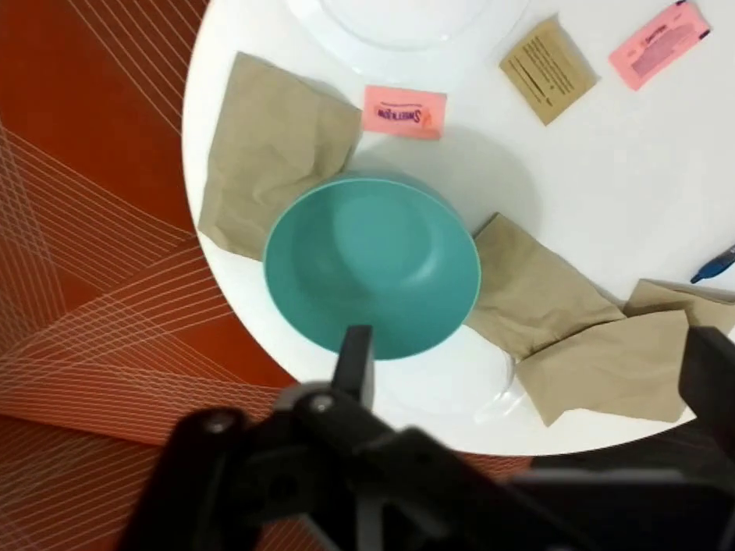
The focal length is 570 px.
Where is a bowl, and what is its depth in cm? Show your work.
Pixel: (371, 260)
Opposite edges: (289, 322), (456, 214)
Size in the image = √((456 − 289)² + (322 − 214)²) = 199 px
Actual size ≈ 16.5 cm
Distance from the camera = focal length × actual size ÷ size in the image = 570 × 16.5 ÷ 199 = 47.3 cm
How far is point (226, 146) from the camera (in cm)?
45.6
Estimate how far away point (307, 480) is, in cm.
11.5
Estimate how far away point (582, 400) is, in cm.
57.3
